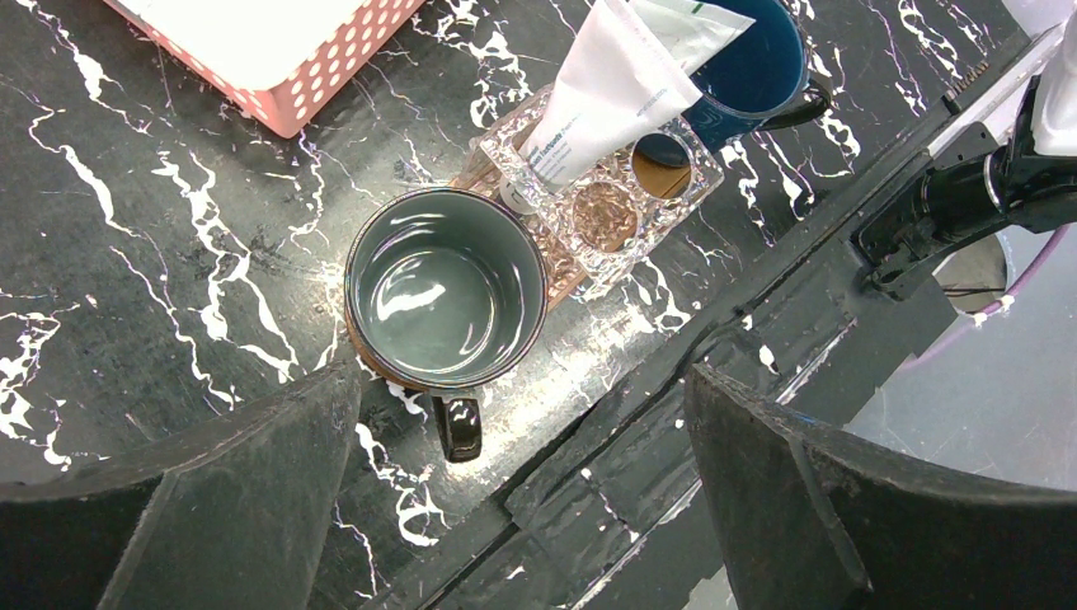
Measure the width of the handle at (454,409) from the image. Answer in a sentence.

The span of the handle at (454,409) from edge to edge is 1.9 cm.

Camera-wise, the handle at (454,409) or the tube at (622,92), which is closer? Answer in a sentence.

Between the handle at (454,409) and the tube at (622,92), the one closer to the camera is the tube.

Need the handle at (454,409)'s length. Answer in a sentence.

Based on the photo, the length of the handle at (454,409) is estimated at 2.9 cm.

